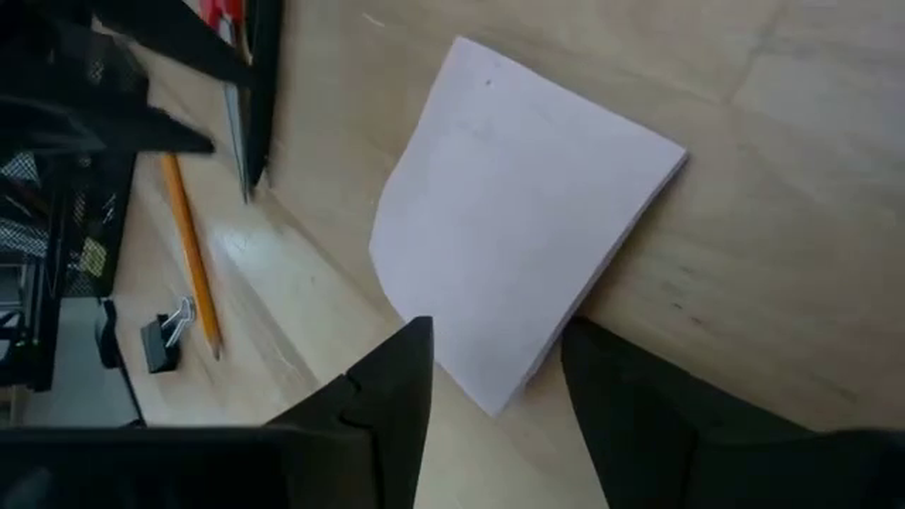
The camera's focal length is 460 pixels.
The arm's lateral step to align the jaws with the orange pencil is 16 centimeters left.
In this image, the black binder clip sits on the gripper's left.
In the gripper's own frame, the black binder clip's up/down displacement from the approach line is 8 centimeters down.
The image puts the orange pencil at a depth of 25 centimeters.
